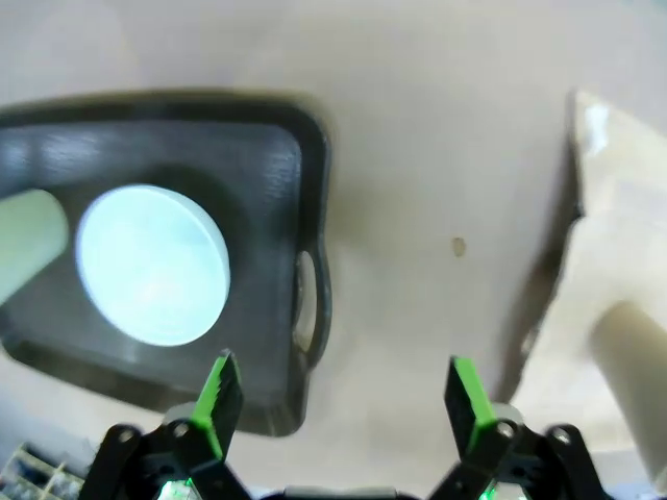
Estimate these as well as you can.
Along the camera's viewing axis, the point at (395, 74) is 223 millimetres out.
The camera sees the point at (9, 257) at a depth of 199 millimetres.
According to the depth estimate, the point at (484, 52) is 211 millimetres from the camera.
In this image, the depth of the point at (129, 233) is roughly 219 millimetres.
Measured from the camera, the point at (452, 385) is 128 millimetres away.
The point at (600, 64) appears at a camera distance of 201 millimetres.
